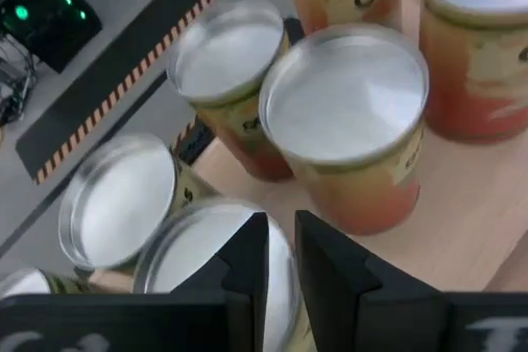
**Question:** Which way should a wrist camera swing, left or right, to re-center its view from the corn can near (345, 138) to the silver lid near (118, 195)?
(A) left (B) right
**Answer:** A

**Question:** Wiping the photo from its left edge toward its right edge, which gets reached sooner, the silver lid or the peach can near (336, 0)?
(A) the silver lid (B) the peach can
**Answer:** A

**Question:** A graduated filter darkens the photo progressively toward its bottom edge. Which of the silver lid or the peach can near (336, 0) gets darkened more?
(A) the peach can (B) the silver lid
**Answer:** B

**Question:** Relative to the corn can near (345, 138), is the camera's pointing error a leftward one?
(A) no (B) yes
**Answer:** B

